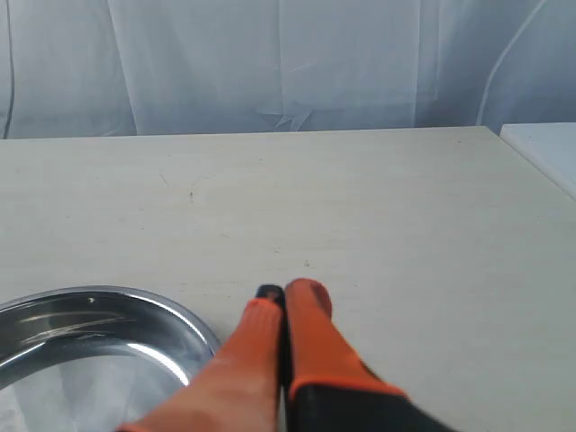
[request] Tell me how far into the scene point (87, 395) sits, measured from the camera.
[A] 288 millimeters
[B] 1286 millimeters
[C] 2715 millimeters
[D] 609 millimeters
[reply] [A] 288 millimeters
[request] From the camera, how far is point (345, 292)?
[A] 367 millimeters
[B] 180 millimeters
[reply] [A] 367 millimeters
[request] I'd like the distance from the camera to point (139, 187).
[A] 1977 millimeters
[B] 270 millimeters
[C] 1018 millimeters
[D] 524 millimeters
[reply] [D] 524 millimeters
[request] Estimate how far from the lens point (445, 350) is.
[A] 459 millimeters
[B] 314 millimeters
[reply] [B] 314 millimeters
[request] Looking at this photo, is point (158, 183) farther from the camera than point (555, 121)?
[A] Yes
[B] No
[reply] [B] No
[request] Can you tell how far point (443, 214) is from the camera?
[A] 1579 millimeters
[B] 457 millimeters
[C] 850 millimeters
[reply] [B] 457 millimeters
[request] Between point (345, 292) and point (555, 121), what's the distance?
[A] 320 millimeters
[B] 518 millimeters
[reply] [B] 518 millimeters
